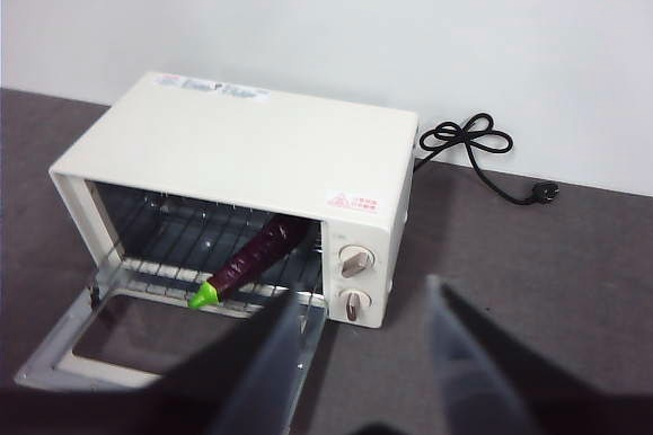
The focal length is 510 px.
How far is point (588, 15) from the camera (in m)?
0.672
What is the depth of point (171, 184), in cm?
50.9
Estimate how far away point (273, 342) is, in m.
0.096
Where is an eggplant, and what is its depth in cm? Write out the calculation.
Location: (284, 231)
Edge pixels: (238, 252), (259, 274)
Size in the image = sqrt((259 - 238)^2 + (274 - 252)^2) = 30 px
Real size ≈ 3.4 cm
Depth = focal length * real size / size in the image = 510 * 3.4 / 30 = 57.8 cm
